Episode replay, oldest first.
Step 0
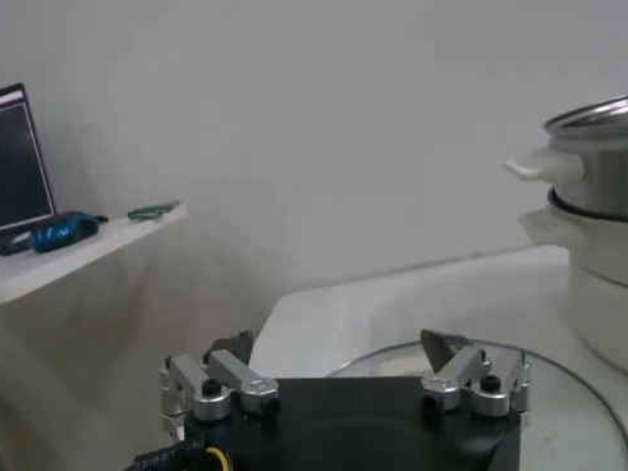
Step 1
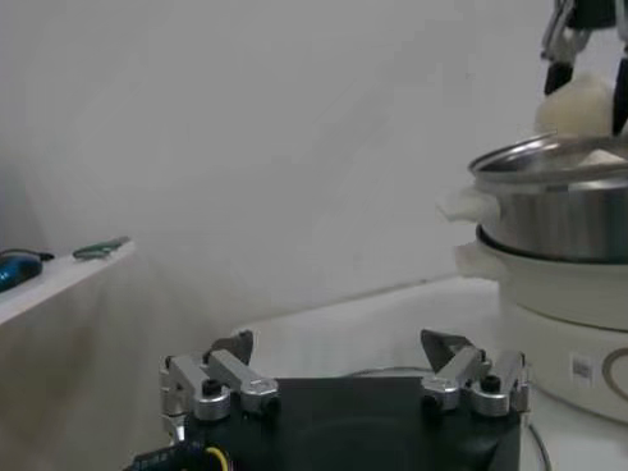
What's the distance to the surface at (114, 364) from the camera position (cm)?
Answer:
83.6 centimetres
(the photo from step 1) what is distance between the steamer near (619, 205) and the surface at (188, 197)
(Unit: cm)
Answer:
63.1 centimetres
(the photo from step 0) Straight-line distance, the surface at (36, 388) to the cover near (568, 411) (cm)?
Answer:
108.7 centimetres
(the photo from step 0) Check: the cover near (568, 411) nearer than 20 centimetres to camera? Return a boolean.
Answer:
false
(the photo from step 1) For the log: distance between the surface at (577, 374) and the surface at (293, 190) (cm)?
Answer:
49.5 centimetres
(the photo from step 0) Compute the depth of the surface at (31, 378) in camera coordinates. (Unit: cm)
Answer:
96.6 centimetres
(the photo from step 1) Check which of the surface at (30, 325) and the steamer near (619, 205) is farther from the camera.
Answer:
the surface at (30, 325)
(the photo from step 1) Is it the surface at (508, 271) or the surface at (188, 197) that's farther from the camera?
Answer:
the surface at (188, 197)
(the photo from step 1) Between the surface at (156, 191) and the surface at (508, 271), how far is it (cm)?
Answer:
59.3 centimetres
